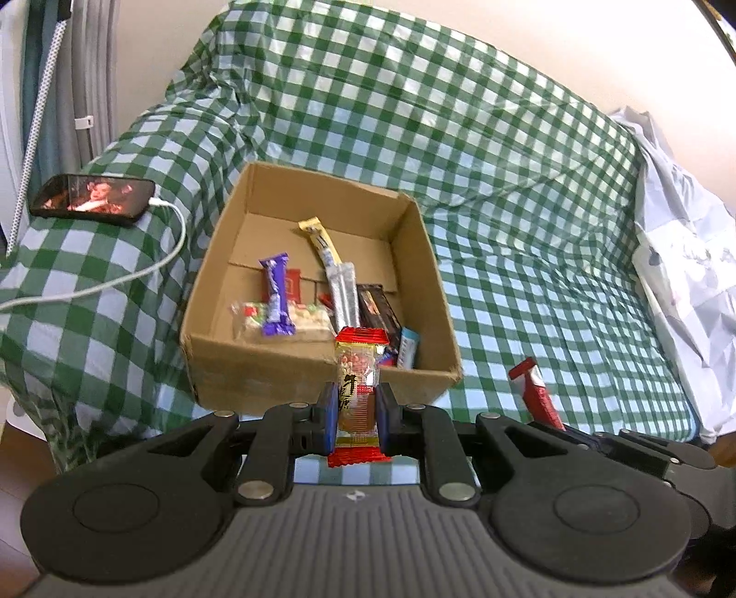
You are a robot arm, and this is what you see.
The camera's distance to the spot at x=406, y=324 comes out to 48.9cm.
In the depth comparison of the dark bar at x=377, y=310 and the open cardboard box at x=258, y=368, the closer one is the open cardboard box.
Relative to the camera, the silver pouch at x=345, y=294 sits at a depth of 46.2cm.
A string stretched from the wrapper at x=536, y=391 to the open cardboard box at x=258, y=368 would measure 23.2cm.
Between the silver pouch at x=345, y=294 and the purple bar at x=275, y=294, the distance is 10.9cm.
